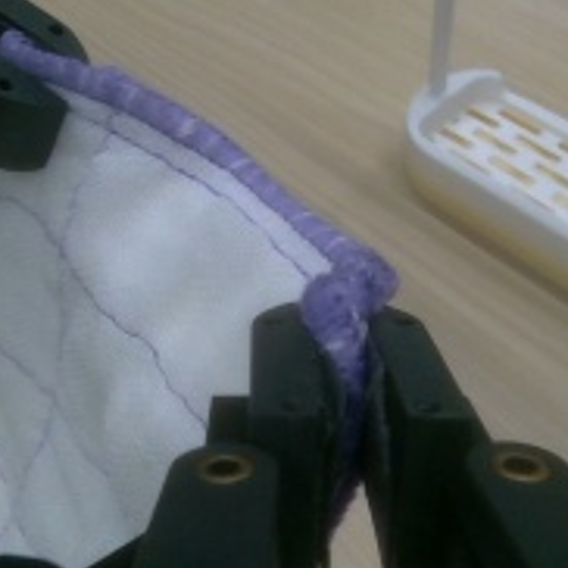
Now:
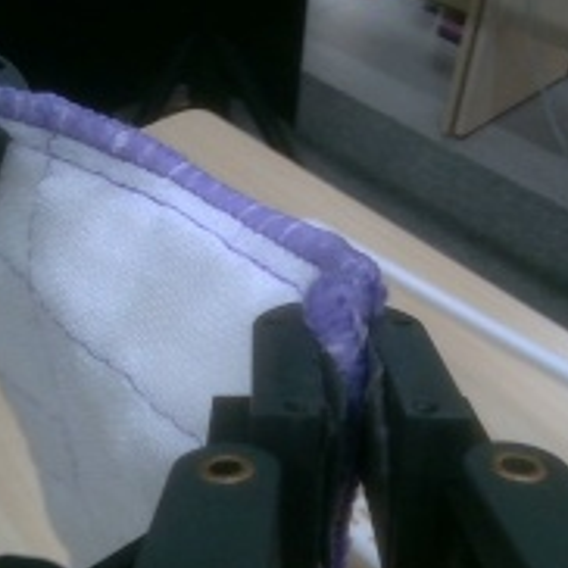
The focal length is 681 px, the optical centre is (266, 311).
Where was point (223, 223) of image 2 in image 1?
moved
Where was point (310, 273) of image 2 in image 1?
moved
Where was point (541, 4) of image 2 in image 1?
out of view
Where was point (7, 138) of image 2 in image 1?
moved
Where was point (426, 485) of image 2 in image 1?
on the gripper
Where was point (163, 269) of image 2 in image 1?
moved
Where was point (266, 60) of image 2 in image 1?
out of view
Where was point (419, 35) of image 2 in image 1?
out of view
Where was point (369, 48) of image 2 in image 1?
out of view
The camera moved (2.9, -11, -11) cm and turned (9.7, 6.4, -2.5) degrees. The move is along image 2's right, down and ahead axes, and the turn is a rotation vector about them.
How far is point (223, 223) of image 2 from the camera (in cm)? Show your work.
Match in image 1: it moved, so can't triangulate
Estimated depth ~ 11.0 cm
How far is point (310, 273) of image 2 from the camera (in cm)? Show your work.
Match in image 1: it moved, so can't triangulate
Estimated depth ~ 9.7 cm
